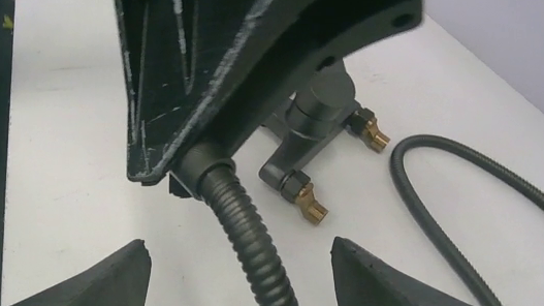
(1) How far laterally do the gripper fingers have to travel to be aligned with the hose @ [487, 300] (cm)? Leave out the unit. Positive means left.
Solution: -21.0
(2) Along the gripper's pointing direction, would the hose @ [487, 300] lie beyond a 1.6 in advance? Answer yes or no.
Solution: Yes.
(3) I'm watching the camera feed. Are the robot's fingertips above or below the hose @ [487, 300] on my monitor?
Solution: Above.
